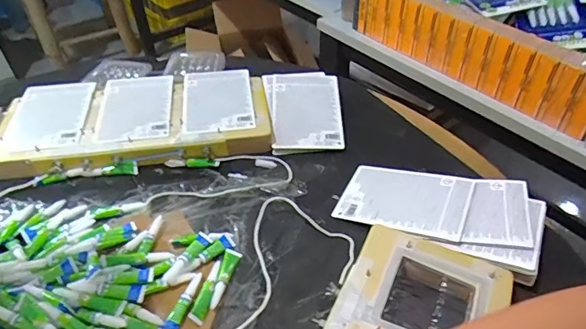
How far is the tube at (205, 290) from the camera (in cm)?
51.2
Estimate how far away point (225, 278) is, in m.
0.521
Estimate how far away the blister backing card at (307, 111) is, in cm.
74.2
